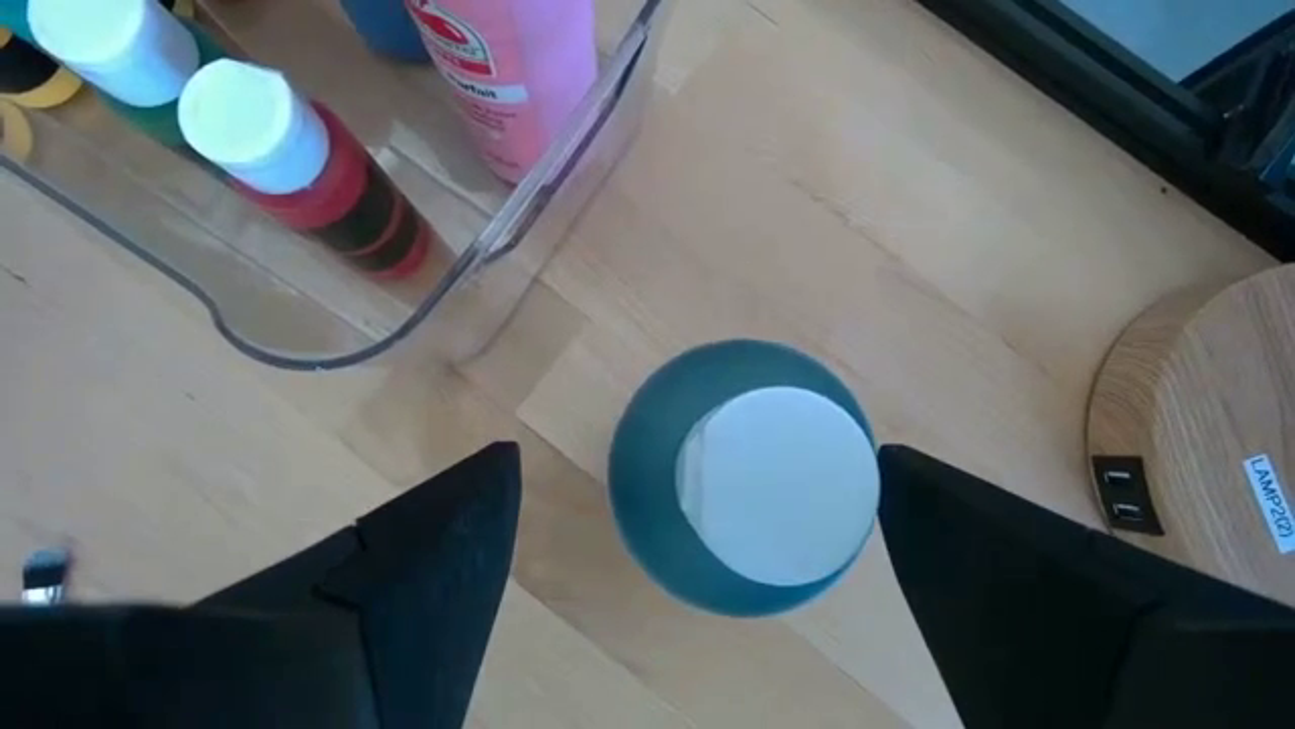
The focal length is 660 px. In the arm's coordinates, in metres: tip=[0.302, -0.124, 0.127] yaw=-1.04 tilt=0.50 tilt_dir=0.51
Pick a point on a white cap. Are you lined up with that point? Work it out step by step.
White cap: at (749, 480)
Going straight down, the gripper lands at: (707, 472)
Error right in the picture ≈ 0.004 m
Error up in the picture ≈ -0.001 m
Picture right, in the arm's axes = (cos(yaw), sin(yaw)) = (cos(-1.04), sin(-1.04)) = (0.506, -0.862)
Picture up, in the arm's axes = (-sin(yaw), cos(yaw)) = (0.862, 0.506)
Move = error right · picture right + error up · picture up = 0.004 · (0.506, -0.862) + (-0.001) · (0.862, 0.506) = (0.001, -0.004) m
Goal = tip + move = (0.302, -0.124) + (0.001, -0.004) = (0.303, -0.128) m
Length of the move = √(0.001² + (-0.004)²) = 0.004 m
Lined up (within 0.02 m)? 0.004 < 0.02, so yes
